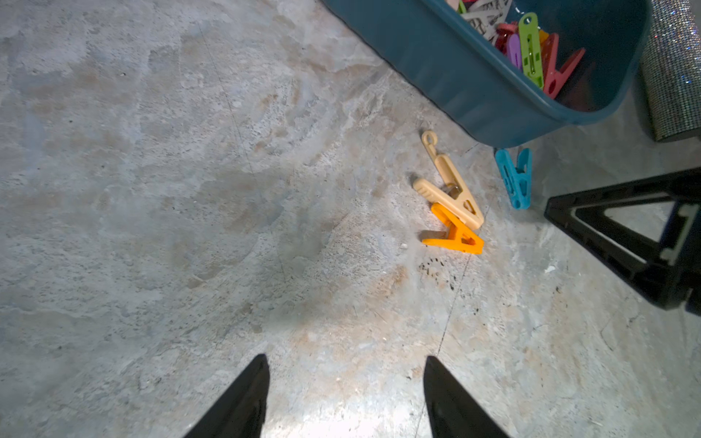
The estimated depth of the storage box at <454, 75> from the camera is 16 centimeters.
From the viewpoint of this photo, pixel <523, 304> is 19 centimeters away.
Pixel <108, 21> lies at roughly 16 centimeters from the camera.
